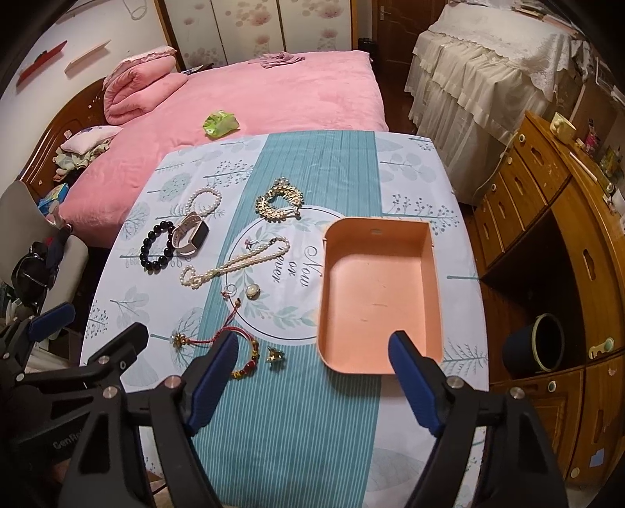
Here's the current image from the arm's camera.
Input: What's the as-the-crow-flies distance from the point at (375, 365) to the peach tray at (377, 289)? (Unit: cm) Roughly is fine. Leave out the unit.
Output: 9
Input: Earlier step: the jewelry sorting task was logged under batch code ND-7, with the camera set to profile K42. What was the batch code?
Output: Batch code ND-7
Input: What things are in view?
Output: A table with bracelets, a beaded necklace, a watch and other small jewelry, an open container, a bed, a wooden desk with drawers, a dark bin and robot grippers.
Input: Tell me how far into the scene the point at (465, 101) sits, measured from the camera. (Unit: cm) Roughly is fine. Leave out the unit.
Output: 74
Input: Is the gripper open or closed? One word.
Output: Open
Input: Looking at this photo, what's the depth of the point at (368, 214)? (Unit: cm) Roughly is fine. Leave out the unit.
Output: 34
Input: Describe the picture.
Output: Robot grippers reach over a cloth-covered table with scattered jewelry and an empty container, in a bedroom with a bed and wooden furniture.
Input: i need the depth for the peach tray at (377, 289)
(Unit: cm) Roughly is fine. Leave out the unit.
Output: 29
